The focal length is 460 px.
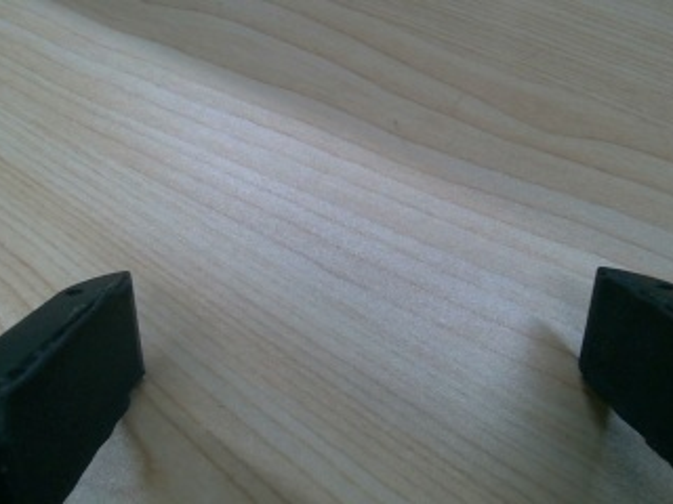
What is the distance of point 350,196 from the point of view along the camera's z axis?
0.118 m

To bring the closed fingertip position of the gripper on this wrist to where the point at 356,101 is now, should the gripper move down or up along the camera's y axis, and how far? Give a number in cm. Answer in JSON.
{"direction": "up", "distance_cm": 5.0}

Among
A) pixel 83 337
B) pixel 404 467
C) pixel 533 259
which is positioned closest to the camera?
pixel 83 337

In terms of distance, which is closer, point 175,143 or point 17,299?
point 17,299

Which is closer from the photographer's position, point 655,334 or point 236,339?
point 655,334

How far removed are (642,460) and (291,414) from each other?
0.071 metres

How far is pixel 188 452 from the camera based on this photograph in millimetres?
90

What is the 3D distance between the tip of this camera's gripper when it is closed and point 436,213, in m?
0.026

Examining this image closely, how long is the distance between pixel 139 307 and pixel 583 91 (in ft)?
0.453

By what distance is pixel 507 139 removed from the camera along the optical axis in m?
0.129

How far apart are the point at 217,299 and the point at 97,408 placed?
40 mm

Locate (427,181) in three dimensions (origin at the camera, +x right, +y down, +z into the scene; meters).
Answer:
(0.024, -0.019, 0.121)

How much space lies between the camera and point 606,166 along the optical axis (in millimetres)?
126

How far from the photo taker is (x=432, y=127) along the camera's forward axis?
130 mm

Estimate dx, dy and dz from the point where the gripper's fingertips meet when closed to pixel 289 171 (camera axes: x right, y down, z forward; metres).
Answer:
(-0.018, -0.028, 0.009)

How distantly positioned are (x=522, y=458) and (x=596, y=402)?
0.021m

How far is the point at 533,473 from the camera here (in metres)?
0.091

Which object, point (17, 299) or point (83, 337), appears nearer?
point (83, 337)

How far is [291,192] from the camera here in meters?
0.118

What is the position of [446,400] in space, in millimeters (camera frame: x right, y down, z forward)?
(23, 31, 97)

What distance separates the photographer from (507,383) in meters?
0.099

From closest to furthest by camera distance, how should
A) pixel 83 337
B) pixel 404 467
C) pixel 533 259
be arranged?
1. pixel 83 337
2. pixel 404 467
3. pixel 533 259

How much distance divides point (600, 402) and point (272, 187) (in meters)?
0.090

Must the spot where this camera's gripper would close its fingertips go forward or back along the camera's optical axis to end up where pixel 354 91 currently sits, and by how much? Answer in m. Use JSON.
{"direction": "forward", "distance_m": 0.022}

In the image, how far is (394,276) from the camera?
109 millimetres

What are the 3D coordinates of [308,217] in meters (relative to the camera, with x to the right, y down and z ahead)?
(-0.007, -0.009, 0.115)
